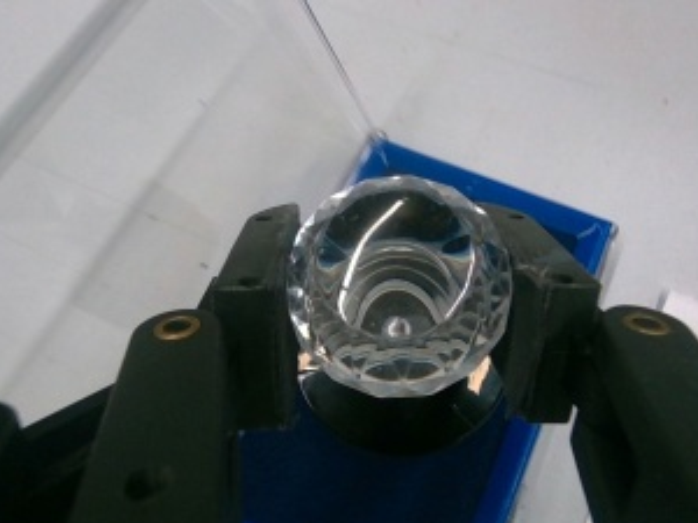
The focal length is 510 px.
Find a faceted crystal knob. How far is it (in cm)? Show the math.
Location: (396, 282)
Endpoints: (400, 177), (400, 396)
Size in pixels = 396 − 177 = 219 px
True size ≈ 4.2 cm
Distance from the camera = focal length × true size ÷ size in pixels = 510 × 4.2 ÷ 219 = 9.8 cm
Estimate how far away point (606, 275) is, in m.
0.167
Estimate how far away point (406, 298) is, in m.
0.097
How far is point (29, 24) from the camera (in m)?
0.228
